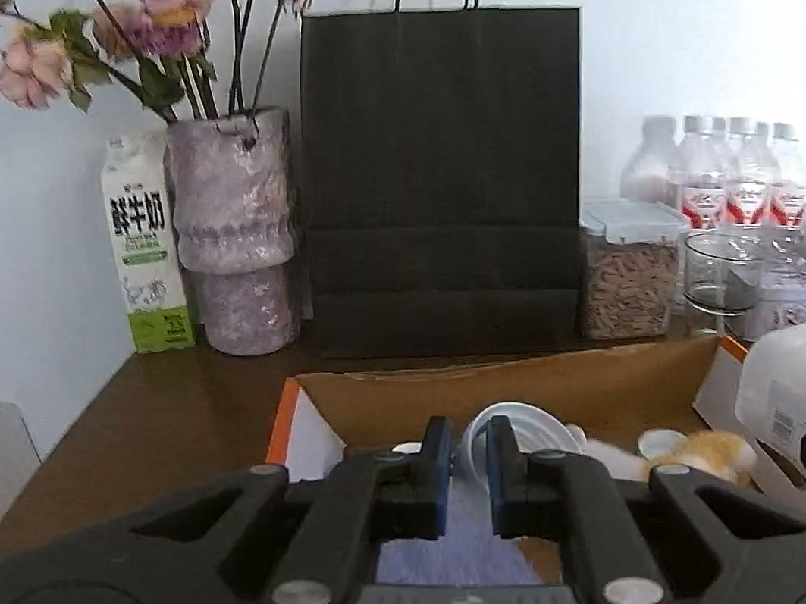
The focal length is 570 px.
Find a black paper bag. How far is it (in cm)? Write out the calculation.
Location: (445, 178)
Edge pixels: (299, 180), (579, 177)
Apparent size = √((579 - 299)² + (180 - 177)²) = 280 px
True size ≈ 25.5 cm
Distance from the camera = focal length · true size / apparent size = 570 · 25.5 / 280 = 51.9 cm
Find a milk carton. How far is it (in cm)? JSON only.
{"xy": [145, 246], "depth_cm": 51.7}
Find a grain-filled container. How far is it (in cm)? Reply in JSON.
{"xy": [627, 269], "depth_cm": 54.2}
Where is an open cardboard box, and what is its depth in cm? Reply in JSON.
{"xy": [513, 383], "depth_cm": 40.0}
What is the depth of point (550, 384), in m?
0.405
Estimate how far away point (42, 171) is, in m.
0.569
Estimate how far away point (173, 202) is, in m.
0.518
